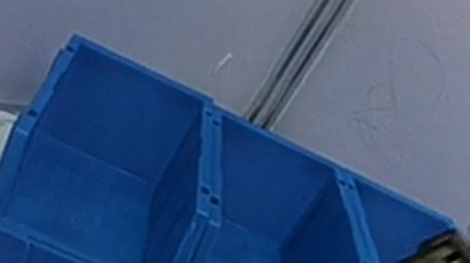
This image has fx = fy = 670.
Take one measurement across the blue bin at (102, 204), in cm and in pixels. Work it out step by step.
Actual size ≈ 15.4 cm
Edges: (10, 139), (206, 232)
Size in the image = √((206 - 10)² + (232 - 139)²) = 217 px
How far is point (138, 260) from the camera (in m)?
0.571
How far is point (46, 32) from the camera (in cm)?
66.8
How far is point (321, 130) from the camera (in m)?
0.916
